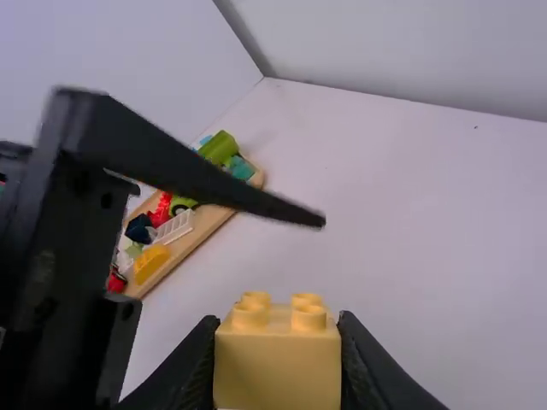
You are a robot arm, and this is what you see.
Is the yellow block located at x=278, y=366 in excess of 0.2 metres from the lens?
No.
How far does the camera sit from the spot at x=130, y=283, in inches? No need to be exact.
20 inches.
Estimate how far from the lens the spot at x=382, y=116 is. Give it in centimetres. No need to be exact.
44 centimetres.
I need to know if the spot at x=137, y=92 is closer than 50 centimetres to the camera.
No.
